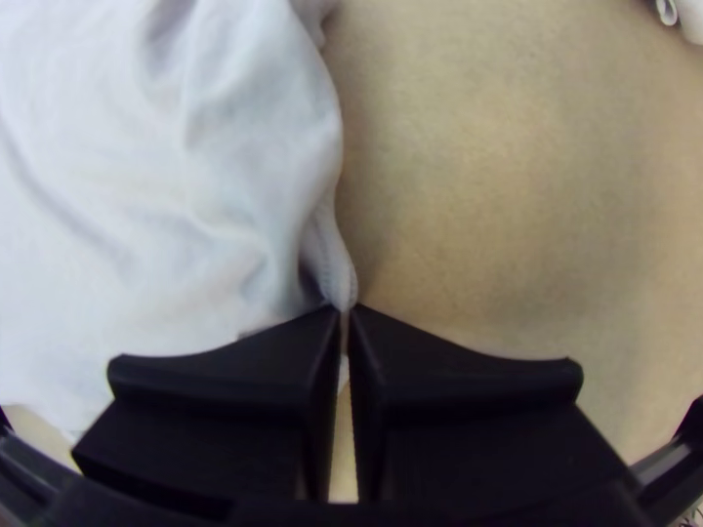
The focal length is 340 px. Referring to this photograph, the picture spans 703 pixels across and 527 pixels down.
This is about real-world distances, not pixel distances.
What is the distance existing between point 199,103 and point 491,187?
10.8 centimetres

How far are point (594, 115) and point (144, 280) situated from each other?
0.644ft

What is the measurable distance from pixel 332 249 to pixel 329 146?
32mm

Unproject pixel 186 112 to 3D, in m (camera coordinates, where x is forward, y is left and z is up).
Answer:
(0.103, 0.061, 0.054)

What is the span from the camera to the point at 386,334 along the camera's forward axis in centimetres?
7.2

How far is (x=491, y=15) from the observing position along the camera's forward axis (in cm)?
9.5

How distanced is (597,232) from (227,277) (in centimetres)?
14.3

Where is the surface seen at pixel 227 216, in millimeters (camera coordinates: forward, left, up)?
(112, 44, 16)

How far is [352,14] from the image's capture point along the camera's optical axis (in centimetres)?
10.1

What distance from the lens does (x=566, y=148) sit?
0.332 ft

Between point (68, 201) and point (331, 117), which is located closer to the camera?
point (331, 117)

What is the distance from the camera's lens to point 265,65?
97 millimetres

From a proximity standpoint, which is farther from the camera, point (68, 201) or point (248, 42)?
point (68, 201)

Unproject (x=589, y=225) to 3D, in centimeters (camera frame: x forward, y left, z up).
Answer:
(10.5, -9.1, 1.2)

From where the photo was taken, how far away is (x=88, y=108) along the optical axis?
11.2cm

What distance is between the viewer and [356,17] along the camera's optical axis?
10.1 cm

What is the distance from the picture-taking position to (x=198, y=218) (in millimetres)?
114

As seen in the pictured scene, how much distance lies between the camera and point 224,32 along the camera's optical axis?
3.83 inches

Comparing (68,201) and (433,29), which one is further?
(68,201)

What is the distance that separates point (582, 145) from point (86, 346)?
0.26 metres

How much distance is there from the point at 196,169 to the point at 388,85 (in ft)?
0.24
